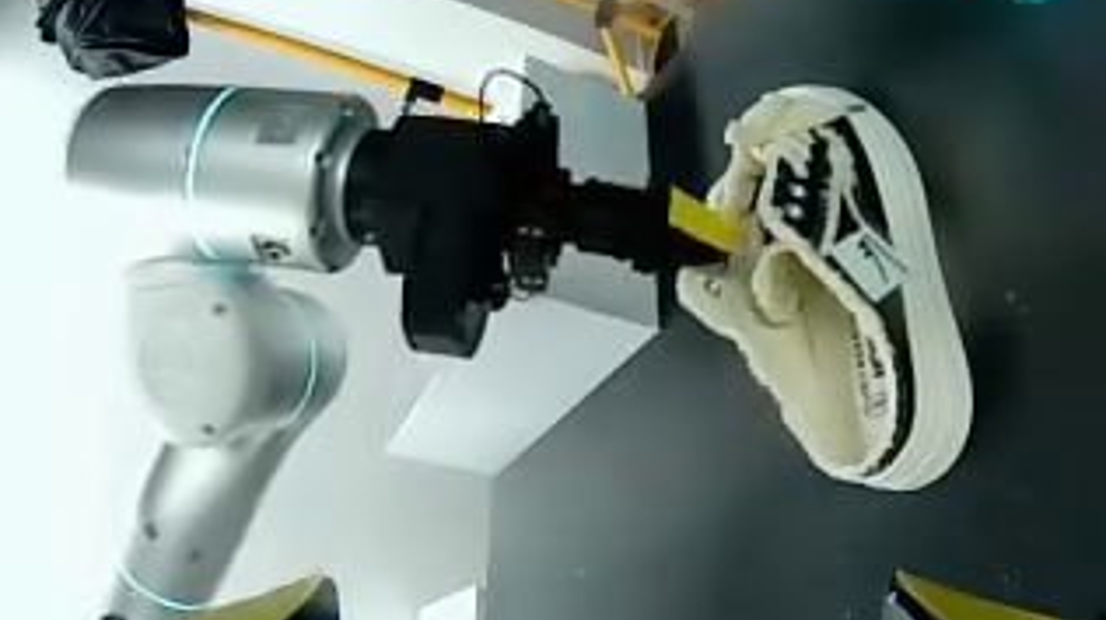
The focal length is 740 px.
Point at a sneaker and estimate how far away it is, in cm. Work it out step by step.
Pixel: (841, 348)
Opposite edges: (708, 325), (936, 267)
Size in pixels = sqrt((936 - 708)^2 + (325 - 267)^2) = 235 px
Real size: about 12.1 cm
Distance from the camera = focal length * real size / size in pixels = 740 * 12.1 / 235 = 38.1 cm
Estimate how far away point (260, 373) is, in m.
0.373
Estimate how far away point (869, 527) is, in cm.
35.2
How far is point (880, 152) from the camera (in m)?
0.377
